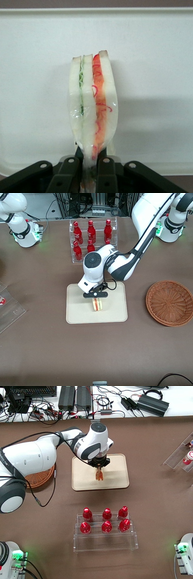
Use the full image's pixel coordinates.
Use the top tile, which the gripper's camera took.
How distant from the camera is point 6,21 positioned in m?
0.240

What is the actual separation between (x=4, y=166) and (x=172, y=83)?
31.8 cm

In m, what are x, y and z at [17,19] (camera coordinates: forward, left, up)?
(0.239, 0.117, 0.115)

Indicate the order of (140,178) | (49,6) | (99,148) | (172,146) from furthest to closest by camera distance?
(172,146) > (49,6) > (99,148) > (140,178)

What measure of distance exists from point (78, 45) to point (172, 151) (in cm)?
23.6

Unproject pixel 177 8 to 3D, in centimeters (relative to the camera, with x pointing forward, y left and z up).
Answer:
(21.8, -11.7, 12.7)

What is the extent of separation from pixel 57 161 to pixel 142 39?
0.247 meters

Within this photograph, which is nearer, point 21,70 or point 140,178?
point 140,178

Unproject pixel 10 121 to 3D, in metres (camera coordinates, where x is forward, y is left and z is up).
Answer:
(0.267, 0.144, -0.043)

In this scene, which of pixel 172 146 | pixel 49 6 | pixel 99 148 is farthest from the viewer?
pixel 172 146

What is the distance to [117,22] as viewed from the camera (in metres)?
0.232

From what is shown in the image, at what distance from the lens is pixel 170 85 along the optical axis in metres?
0.243

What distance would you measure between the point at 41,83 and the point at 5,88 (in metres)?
0.059

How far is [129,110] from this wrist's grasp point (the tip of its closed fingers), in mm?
111

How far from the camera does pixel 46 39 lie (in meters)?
0.242

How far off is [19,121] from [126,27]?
0.748ft

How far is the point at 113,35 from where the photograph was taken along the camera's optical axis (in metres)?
0.235

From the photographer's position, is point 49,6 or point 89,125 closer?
point 89,125

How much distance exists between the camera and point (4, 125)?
0.268 meters

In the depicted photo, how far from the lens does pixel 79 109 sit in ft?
0.481

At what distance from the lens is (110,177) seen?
90 mm

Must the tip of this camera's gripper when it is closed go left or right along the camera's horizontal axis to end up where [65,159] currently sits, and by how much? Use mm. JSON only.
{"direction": "left", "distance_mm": 21}

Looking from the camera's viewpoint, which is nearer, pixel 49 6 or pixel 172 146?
pixel 49 6

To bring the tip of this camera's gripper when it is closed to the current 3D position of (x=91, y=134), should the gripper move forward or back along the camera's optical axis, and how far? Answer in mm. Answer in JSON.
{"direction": "back", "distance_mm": 24}

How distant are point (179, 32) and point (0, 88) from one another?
0.957ft

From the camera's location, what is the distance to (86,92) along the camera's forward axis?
150 millimetres

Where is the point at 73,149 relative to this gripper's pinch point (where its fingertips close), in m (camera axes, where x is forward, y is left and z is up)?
(0.105, 0.037, -0.036)
